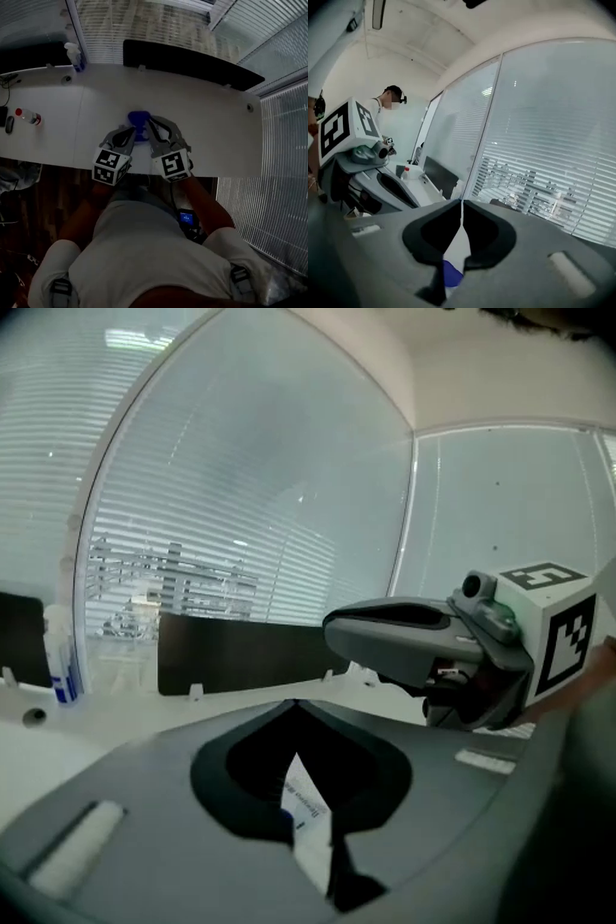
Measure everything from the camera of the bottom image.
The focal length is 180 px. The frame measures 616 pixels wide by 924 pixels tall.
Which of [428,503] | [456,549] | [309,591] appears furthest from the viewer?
[428,503]

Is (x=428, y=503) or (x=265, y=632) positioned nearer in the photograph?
(x=265, y=632)

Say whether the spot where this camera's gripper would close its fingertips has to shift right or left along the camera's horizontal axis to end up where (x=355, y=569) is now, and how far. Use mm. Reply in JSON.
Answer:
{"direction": "right", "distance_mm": 198}

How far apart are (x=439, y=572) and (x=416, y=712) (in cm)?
66.1

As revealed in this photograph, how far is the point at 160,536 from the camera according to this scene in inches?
12.47

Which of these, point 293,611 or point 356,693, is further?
point 356,693

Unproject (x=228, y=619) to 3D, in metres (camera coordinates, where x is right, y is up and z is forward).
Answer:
(-0.208, -0.008, 0.447)

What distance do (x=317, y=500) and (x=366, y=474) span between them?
314 millimetres

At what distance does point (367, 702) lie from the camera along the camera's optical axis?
0.687 m

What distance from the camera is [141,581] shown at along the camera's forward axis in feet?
1.038

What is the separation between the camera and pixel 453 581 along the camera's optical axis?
2.375 feet

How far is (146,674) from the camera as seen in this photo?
0.364 metres

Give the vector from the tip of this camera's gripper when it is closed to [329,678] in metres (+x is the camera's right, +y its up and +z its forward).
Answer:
(0.099, -0.225, 0.677)

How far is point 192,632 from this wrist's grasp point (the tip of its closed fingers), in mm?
404

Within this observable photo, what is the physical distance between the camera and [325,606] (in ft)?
2.253

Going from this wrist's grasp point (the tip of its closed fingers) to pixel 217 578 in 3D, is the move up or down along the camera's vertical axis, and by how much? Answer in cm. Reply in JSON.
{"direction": "up", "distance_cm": 15.0}

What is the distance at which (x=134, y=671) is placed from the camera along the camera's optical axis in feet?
1.124

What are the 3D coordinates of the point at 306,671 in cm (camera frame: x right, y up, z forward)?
(-0.1, -21.4, 69.1)

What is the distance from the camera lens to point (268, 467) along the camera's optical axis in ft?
1.353

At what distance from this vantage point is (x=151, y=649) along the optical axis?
14.12 inches

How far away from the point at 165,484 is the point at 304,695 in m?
0.746

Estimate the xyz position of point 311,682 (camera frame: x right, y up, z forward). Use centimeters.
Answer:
(1.4, -27.5, 72.3)

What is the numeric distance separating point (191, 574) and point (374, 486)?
79.3 centimetres

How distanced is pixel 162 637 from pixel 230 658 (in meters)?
0.188

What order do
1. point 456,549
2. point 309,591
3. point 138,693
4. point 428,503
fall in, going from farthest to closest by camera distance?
point 428,503
point 456,549
point 309,591
point 138,693

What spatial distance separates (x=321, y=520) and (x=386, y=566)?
0.476 meters
